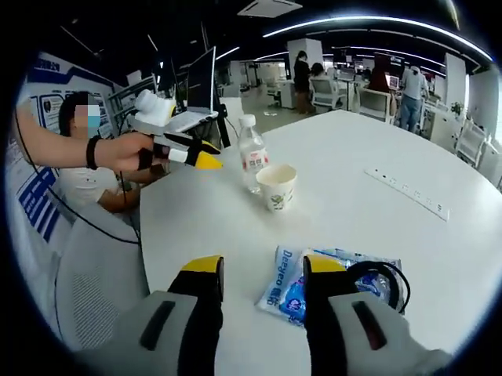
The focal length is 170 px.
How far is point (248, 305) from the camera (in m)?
0.187
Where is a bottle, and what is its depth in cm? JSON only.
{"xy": [253, 154], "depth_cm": 31.6}
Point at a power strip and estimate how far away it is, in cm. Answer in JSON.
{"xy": [379, 175], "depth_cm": 36.0}
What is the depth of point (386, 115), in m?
1.419
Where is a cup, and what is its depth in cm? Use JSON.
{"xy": [276, 195], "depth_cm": 29.1}
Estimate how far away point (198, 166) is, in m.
0.270
